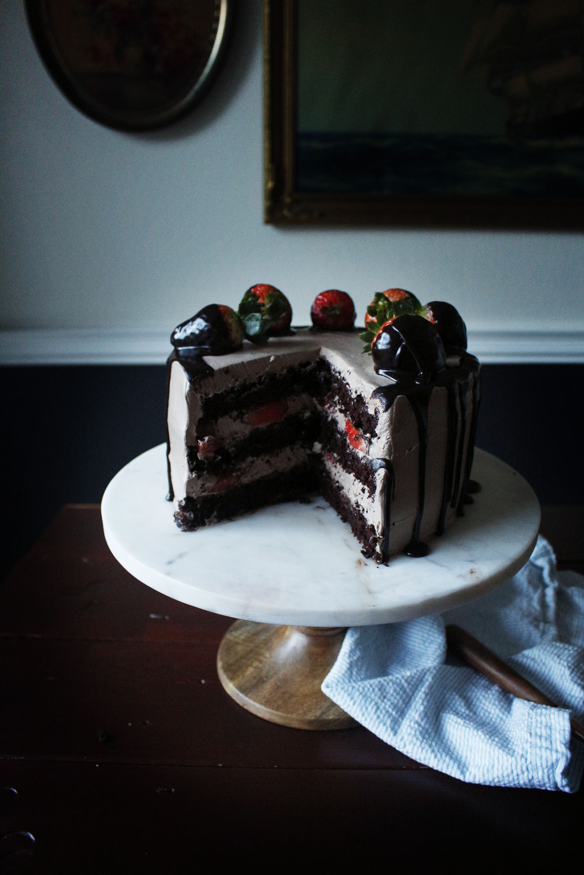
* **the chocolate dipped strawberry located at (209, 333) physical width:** 3 cm.
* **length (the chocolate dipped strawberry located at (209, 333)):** 4 cm.
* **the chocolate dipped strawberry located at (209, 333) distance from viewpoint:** 54 cm.
